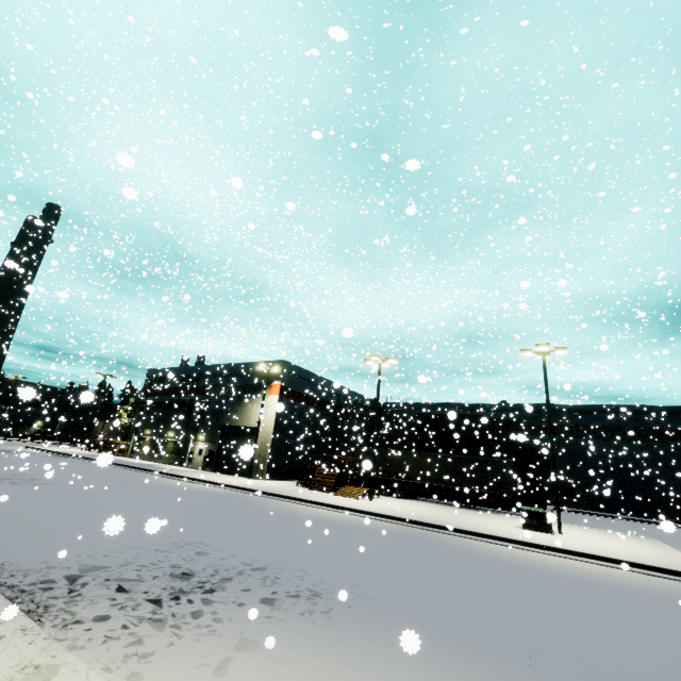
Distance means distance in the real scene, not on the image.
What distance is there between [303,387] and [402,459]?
39.8 ft

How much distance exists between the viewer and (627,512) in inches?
1330

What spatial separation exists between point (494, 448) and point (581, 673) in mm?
28793

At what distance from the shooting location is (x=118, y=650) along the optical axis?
464 centimetres

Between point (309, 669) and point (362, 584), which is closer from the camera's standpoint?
point (309, 669)

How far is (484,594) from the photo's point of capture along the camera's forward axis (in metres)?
8.34

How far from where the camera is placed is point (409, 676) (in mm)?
4766

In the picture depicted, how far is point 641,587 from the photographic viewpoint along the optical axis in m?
10.4

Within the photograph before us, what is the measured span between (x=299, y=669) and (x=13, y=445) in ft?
189

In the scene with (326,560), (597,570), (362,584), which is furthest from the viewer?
(597,570)

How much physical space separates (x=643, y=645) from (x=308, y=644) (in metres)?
6.51

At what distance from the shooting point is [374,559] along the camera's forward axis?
406 inches

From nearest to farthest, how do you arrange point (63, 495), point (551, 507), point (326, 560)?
point (326, 560) < point (63, 495) < point (551, 507)

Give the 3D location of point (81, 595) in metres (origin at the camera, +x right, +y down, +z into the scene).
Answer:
(-4.63, 4.56, 6.09)

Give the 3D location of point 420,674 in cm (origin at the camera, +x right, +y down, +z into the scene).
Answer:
(115, 476, 486)

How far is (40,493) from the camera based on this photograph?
48.8 feet

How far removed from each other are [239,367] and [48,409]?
56678mm

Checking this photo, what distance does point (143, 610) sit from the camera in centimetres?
580

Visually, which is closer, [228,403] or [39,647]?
[39,647]

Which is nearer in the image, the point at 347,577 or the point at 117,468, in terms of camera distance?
the point at 347,577

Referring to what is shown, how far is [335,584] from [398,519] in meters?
10.3

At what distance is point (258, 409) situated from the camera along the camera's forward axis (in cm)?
3297

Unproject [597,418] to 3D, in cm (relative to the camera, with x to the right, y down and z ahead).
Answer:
(2804, 853, 3716)
